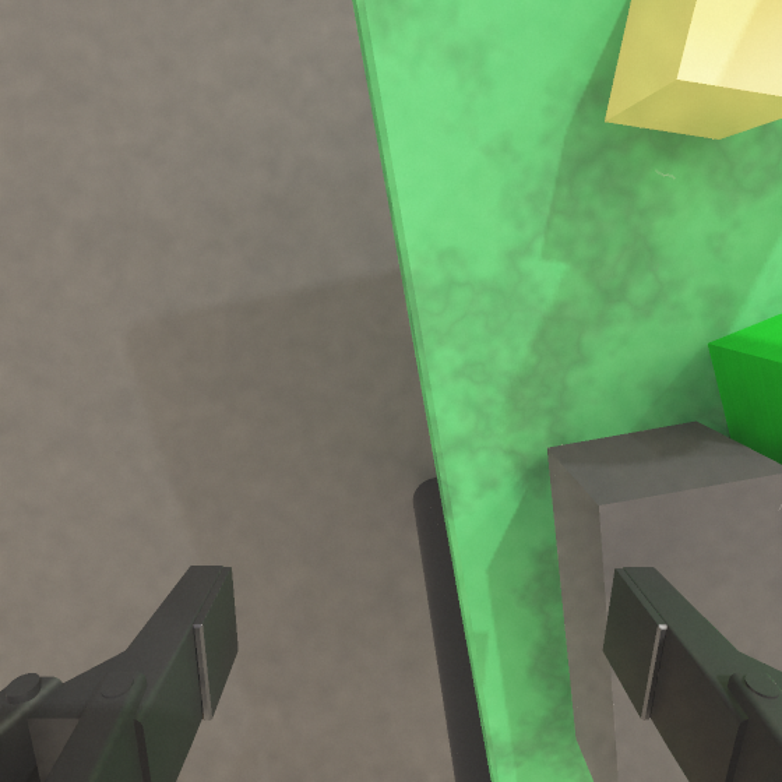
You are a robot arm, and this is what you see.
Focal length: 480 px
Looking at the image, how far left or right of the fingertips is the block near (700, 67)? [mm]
Right: 59 mm
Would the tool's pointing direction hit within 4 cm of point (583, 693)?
No
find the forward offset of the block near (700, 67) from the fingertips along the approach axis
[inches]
About 0.7 in
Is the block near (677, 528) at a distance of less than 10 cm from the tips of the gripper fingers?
Yes
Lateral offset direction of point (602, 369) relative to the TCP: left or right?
Right
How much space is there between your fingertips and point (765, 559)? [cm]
About 9.6 cm
